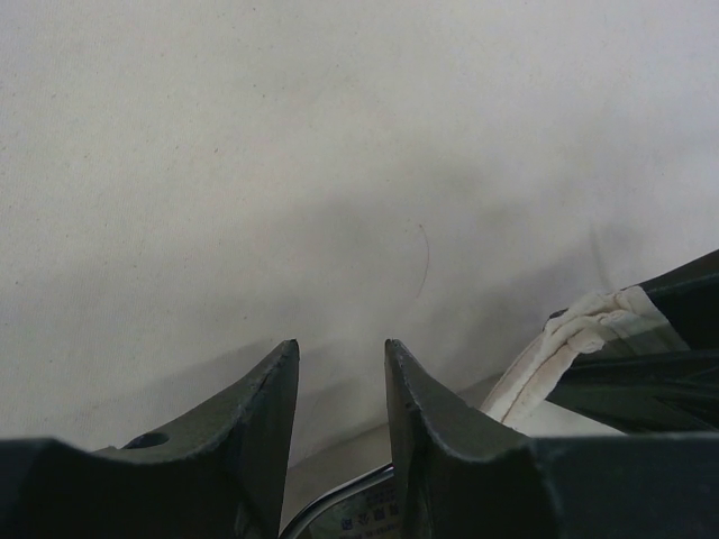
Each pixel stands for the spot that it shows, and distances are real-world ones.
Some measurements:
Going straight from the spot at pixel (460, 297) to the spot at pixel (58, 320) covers 15.6 centimeters.
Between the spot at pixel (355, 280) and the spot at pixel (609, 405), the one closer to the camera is the spot at pixel (609, 405).
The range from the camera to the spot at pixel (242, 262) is 16.5 centimeters.
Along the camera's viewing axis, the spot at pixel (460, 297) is 20.2 centimeters out.
